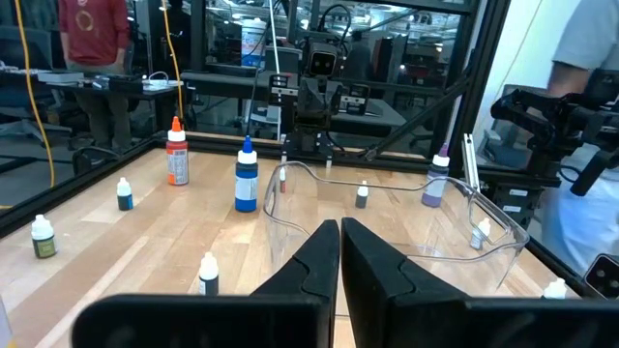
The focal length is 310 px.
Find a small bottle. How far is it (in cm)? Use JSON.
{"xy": [44, 243], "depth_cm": 34.9}
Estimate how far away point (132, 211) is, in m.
0.480
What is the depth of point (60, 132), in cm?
302.8
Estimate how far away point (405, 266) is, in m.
0.069
